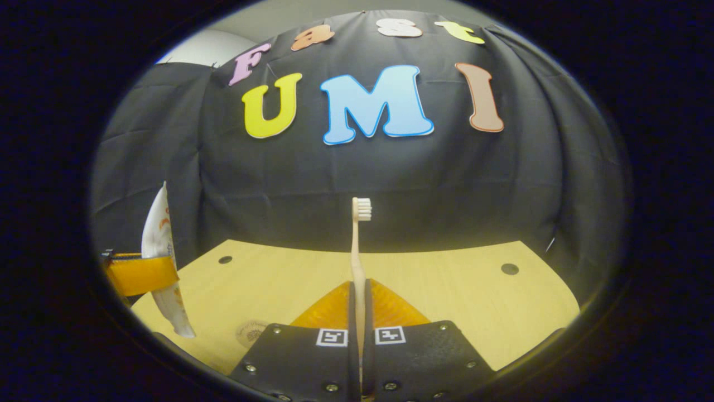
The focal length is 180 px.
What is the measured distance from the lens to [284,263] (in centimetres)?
47.5

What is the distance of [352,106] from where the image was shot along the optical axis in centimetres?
50.3

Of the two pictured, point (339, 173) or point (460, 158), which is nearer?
point (460, 158)

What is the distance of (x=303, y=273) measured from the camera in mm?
422

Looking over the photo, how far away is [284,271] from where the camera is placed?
433 mm

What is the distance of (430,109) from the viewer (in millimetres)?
420

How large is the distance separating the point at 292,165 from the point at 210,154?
0.601 m

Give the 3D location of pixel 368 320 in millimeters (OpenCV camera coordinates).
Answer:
(9, 61, 83)

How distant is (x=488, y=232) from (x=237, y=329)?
756mm

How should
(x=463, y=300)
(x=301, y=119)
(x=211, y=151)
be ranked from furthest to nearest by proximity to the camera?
(x=211, y=151) → (x=301, y=119) → (x=463, y=300)

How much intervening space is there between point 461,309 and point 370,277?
0.710ft

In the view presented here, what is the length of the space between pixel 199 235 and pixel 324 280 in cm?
85.2

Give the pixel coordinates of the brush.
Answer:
(357,268)

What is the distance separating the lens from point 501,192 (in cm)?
45.1

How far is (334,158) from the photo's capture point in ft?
1.932

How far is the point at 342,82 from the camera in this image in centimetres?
47.4

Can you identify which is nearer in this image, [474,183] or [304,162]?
[474,183]

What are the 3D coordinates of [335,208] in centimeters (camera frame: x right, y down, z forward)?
(-6.1, -4.1, 65.0)
